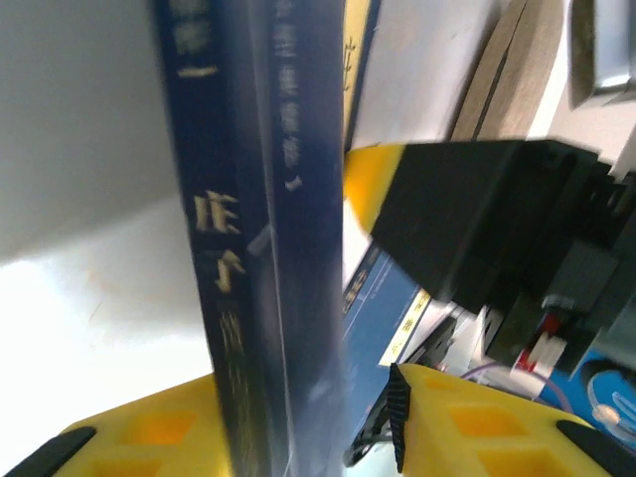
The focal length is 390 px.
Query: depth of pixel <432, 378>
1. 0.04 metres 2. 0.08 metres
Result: 2
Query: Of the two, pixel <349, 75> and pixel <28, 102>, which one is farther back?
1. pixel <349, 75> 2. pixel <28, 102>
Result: 1
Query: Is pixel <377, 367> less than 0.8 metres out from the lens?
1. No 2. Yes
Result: 2
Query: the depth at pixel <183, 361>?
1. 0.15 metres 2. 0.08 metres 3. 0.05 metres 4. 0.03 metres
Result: 1
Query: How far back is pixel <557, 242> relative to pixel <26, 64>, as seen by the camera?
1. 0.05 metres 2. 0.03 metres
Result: 2
